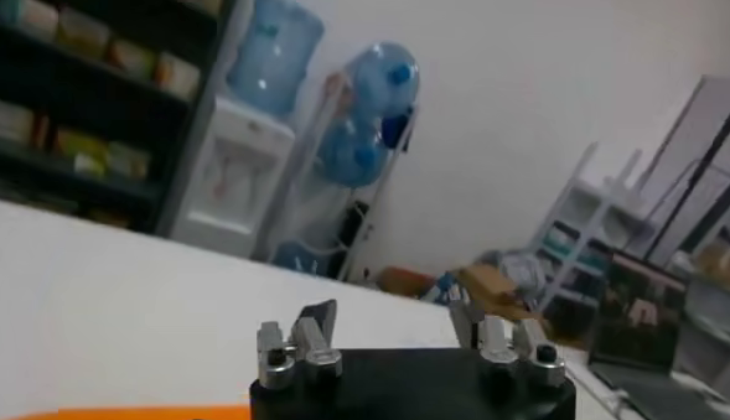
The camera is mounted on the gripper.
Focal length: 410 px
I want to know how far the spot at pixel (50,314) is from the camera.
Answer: 36 centimetres
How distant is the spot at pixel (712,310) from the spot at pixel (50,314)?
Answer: 301 centimetres
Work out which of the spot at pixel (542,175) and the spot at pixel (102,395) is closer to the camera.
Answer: The spot at pixel (102,395)
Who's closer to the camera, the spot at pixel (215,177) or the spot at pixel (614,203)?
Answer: The spot at pixel (215,177)
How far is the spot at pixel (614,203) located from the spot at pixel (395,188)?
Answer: 140 centimetres
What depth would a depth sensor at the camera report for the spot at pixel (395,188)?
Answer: 214 centimetres
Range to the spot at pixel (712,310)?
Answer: 227 centimetres
